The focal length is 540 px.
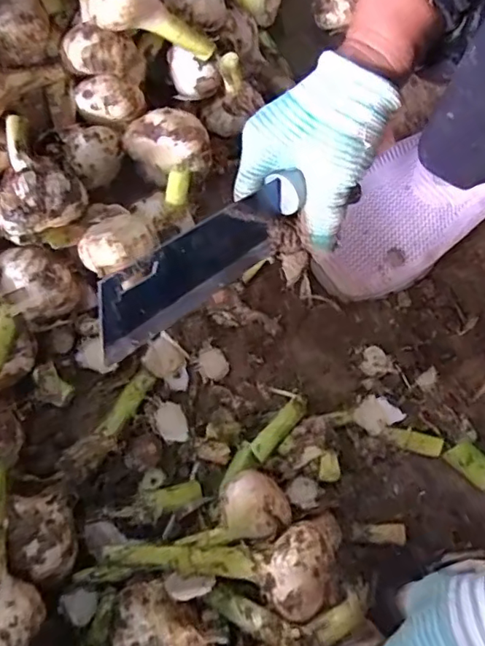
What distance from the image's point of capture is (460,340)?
42.3 cm

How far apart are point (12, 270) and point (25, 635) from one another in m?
0.21

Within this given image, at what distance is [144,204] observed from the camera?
39.7cm

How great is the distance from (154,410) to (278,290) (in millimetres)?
127

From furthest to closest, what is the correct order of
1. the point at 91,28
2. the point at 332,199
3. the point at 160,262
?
the point at 91,28
the point at 332,199
the point at 160,262

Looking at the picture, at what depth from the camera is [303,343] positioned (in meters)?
0.42

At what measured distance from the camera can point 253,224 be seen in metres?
0.30

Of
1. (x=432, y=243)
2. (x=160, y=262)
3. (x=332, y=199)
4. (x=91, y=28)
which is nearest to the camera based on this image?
(x=160, y=262)

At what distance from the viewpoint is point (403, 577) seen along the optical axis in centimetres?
37.6

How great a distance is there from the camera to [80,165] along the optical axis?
38.3 centimetres

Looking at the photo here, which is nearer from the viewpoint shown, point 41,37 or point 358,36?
point 358,36

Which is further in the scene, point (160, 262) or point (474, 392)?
point (474, 392)

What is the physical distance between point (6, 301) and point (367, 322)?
26.2 centimetres

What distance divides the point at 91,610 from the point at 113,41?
1.231ft

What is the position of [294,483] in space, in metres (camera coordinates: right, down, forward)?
(0.035, 0.105, 0.385)

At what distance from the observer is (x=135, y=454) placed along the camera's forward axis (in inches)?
15.26

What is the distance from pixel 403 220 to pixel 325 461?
0.586ft

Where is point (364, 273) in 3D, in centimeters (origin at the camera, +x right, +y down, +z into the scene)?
(9.0, -3.9, 39.9)

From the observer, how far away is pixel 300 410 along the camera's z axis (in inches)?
15.21

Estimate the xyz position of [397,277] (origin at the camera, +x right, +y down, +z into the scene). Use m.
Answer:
(0.115, -0.035, 0.400)

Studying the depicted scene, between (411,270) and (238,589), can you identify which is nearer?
(238,589)

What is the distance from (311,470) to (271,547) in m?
0.07

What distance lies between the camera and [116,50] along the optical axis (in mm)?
355
